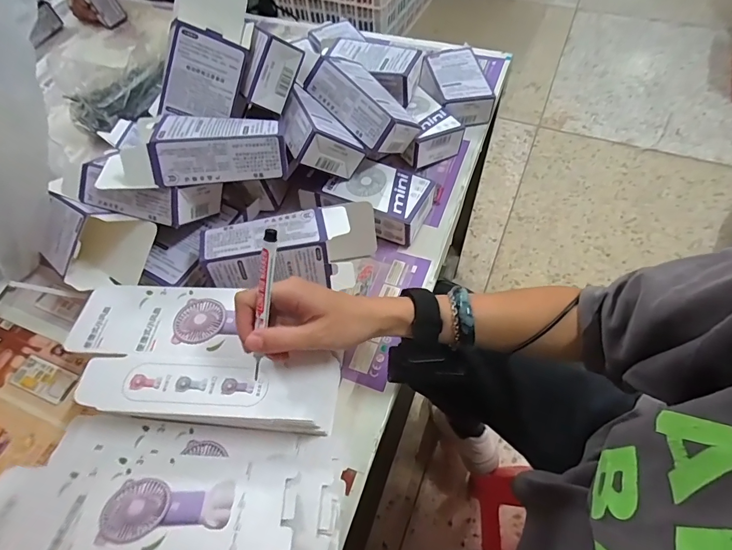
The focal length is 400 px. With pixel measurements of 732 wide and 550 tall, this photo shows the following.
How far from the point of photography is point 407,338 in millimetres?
370

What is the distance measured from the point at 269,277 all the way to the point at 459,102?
0.429 meters

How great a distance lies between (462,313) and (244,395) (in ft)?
0.669

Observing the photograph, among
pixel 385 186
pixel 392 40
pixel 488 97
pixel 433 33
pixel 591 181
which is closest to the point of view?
pixel 385 186

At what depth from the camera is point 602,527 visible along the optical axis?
0.316 m

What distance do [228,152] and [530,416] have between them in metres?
0.492

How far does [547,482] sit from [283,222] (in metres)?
0.436

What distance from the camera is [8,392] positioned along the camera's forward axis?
44.7 centimetres

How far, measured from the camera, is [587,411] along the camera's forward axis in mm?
512

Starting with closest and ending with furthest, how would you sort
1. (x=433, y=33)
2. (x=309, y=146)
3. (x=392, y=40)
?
(x=309, y=146), (x=392, y=40), (x=433, y=33)

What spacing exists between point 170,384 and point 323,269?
19.0 centimetres

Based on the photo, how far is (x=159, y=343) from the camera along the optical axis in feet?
1.274

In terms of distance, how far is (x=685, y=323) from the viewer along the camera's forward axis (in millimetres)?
290

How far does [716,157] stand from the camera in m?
1.486

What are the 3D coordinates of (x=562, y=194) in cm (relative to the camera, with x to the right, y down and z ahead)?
(70.8, -28.9, 145.5)

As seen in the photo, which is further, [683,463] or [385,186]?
[385,186]

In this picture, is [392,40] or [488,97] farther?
[392,40]

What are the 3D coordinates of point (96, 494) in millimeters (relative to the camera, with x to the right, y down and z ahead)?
(-225, 183, 337)

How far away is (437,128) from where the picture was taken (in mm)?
558

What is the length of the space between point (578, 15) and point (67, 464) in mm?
2705

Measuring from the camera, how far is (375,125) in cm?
47.8

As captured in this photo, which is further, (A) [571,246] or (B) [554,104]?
(B) [554,104]

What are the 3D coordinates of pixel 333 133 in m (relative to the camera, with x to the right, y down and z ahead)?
(-0.038, -0.164, 0.467)
